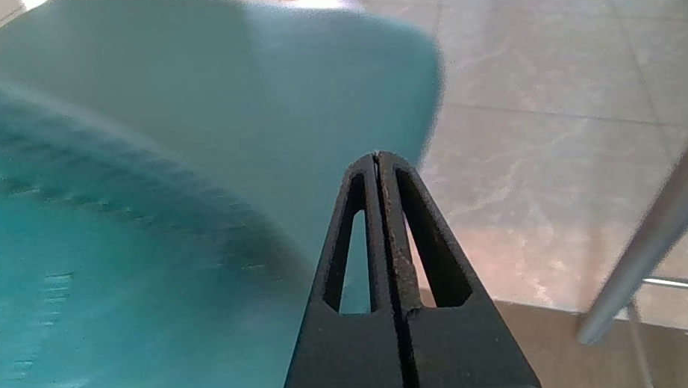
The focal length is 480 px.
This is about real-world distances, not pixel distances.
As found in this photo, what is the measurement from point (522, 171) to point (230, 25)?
903mm

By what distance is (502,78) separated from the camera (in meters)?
1.40

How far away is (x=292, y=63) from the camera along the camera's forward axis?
0.36m

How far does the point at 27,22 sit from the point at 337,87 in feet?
1.07

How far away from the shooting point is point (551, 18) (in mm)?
1631

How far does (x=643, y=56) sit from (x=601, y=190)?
2.099 ft

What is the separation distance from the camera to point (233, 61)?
1.198 ft

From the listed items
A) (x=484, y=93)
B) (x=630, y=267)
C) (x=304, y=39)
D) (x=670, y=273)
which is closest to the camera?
(x=304, y=39)

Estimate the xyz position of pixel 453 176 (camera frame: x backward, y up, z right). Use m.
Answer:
(-1.139, 0.042, 0.256)

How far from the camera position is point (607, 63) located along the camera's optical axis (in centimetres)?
143.3

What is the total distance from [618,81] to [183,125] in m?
1.41

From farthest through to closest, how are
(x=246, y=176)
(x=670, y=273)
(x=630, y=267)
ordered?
(x=670, y=273) > (x=630, y=267) > (x=246, y=176)

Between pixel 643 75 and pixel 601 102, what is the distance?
206mm

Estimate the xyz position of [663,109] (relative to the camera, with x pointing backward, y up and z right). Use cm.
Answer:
(-127.6, 22.4, 84.9)

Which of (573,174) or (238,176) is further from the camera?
(573,174)

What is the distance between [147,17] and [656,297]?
95.9 cm

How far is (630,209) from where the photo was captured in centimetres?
104.7

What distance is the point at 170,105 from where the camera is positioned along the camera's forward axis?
329 millimetres

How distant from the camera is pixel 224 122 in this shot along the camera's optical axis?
311 millimetres

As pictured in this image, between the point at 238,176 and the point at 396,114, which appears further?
the point at 396,114

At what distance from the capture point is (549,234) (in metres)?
1.01

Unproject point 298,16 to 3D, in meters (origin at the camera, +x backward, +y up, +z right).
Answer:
(-0.414, 0.154, -0.039)
